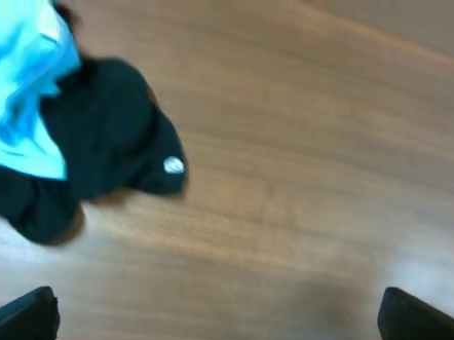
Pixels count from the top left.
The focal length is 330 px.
Horizontally, is the gripper to the left or right of the black garment at (110,128) in the frame?
right
Which side of the jaws is the small white logo at (174,165) on in the picture, left or right?
left
